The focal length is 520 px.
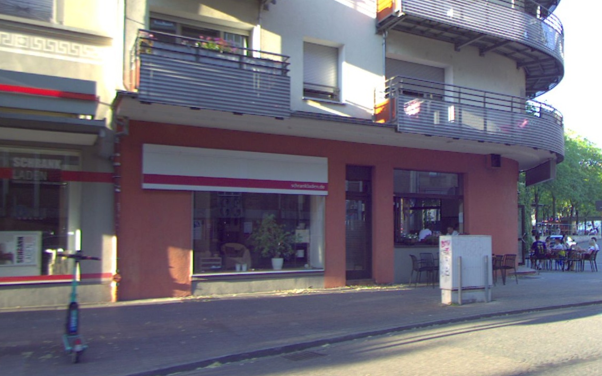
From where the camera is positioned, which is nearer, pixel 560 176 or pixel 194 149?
pixel 194 149

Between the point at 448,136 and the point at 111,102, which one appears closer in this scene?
the point at 111,102

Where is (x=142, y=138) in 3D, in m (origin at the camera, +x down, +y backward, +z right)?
(-1.01, -11.66, -3.36)

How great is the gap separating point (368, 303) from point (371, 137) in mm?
4969

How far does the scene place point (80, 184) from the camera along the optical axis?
11.1 metres

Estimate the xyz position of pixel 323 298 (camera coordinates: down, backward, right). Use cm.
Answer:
(221, -1078, 47)

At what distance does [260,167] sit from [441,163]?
221 inches

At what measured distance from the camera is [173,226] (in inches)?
464

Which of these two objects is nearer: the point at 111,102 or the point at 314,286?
the point at 111,102

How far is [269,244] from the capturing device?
13.0 m

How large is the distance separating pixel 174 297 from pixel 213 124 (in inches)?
150

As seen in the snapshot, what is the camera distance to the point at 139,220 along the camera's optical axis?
11.5 metres

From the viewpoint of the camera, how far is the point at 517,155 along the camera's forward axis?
1679 centimetres

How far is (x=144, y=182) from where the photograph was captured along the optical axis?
11.5 metres

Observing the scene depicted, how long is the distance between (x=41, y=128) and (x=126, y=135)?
6.26 ft

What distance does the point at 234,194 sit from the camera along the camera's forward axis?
16564 mm

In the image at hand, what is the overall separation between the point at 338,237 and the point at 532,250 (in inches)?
405

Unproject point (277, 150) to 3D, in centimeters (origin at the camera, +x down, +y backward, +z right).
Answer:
(-85, -1282, -54)

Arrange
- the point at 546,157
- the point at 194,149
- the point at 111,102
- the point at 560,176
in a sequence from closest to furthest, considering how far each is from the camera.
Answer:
the point at 111,102 → the point at 194,149 → the point at 546,157 → the point at 560,176

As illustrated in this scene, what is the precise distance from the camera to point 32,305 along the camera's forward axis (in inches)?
400

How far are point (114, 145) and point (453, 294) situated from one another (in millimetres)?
7638

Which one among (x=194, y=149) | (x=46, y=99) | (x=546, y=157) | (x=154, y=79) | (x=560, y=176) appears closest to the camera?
(x=46, y=99)

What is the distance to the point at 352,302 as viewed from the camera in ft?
33.7
